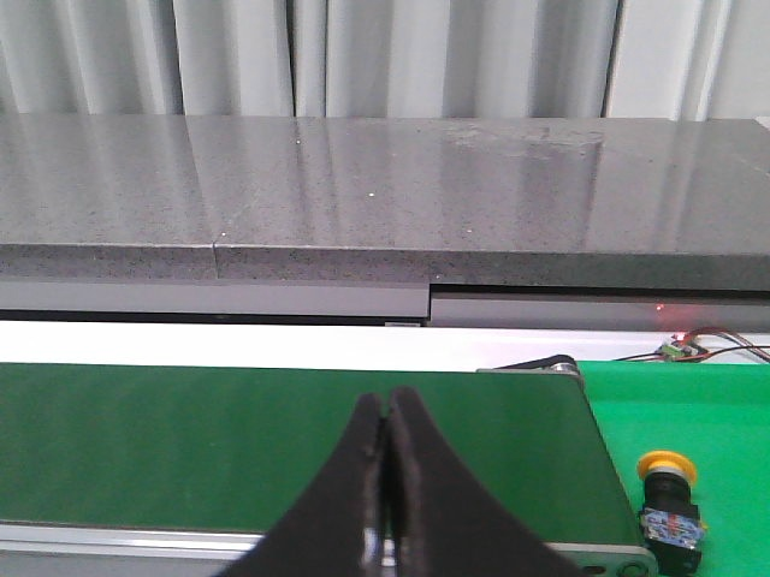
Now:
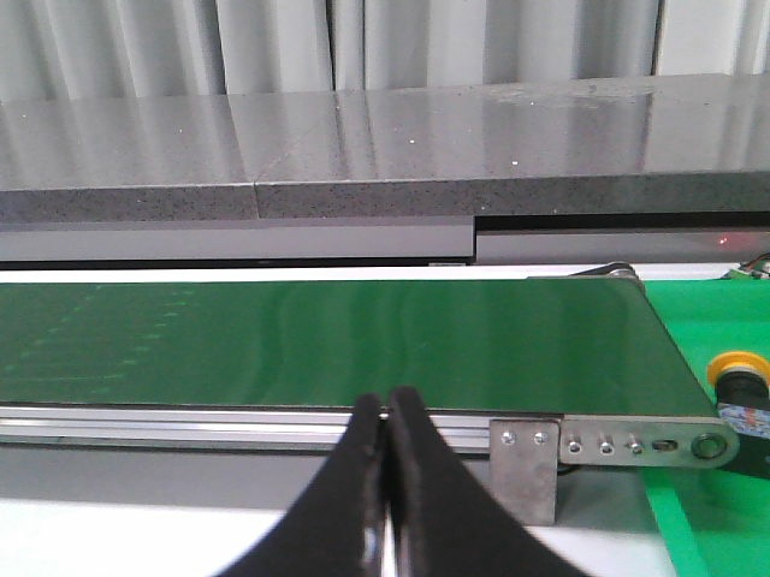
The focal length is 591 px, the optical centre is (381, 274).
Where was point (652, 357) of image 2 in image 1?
[587, 472]
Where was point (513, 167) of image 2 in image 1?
[467, 236]
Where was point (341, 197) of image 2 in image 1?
[300, 262]
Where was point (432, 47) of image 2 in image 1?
[393, 77]
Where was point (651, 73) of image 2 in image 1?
[602, 111]
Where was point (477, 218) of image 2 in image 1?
[432, 285]
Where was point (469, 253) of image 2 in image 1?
[424, 314]
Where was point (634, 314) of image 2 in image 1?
[573, 418]
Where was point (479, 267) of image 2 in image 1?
[433, 329]
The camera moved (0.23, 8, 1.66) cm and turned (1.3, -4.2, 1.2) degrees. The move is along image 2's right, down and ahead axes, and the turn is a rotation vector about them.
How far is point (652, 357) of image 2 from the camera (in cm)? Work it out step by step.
Same point in image 1: (587, 472)
Lens distortion: small
Corrected for the turn = (587, 472) rotated by (-1.3, 4.2, -1.2) degrees = (643, 488)
Parallax in y = 488 − 357 = 131 px
Pixels from centre = 488 − 274 = 214 px
Depth = (focal length × move down − pixels from centre × move ahead) / parallax = (591 × 8 − 214 × 1.66) / 131 = (4728 − 355.24) / 131 = 4372.76 / 131 = 33.4 cm
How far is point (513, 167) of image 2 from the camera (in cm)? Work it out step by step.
Same point in image 1: (467, 236)
Lens distortion: small
Corrected for the turn = (467, 236) rotated by (-1.3, 4.2, -1.2) degrees = (511, 247)
Parallax in y = 247 − 167 = 80 px
Pixels from centre = 247 − 274 = -27 px
Depth = (focal length × move down − pixels from centre × move ahead) / parallax = (591 × 8 − (-27) × 1.66) / 80 = (4728 − (-44.82)) / 80 = 4772.82 / 80 = 59.7 cm
